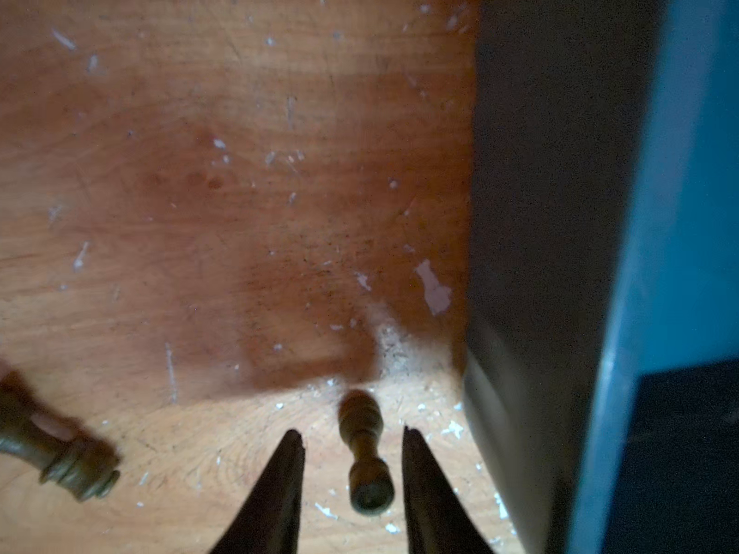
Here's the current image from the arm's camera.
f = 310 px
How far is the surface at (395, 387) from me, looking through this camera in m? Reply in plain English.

The depth of the surface at (395, 387) is 0.12 m.

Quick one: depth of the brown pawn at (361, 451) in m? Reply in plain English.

From the viewpoint of this photo, the brown pawn at (361, 451) is 0.10 m away.

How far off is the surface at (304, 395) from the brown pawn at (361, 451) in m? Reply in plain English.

The Euclidean distance from the brown pawn at (361, 451) to the surface at (304, 395) measures 0.03 m.

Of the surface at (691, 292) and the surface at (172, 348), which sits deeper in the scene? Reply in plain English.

Comparing the surface at (691, 292) with the surface at (172, 348), the object at greater depth is the surface at (691, 292).

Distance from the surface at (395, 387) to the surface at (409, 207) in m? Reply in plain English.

Going straight from the surface at (409, 207) to the surface at (395, 387) covers 0.06 m.

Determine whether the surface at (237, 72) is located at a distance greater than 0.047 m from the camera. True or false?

true

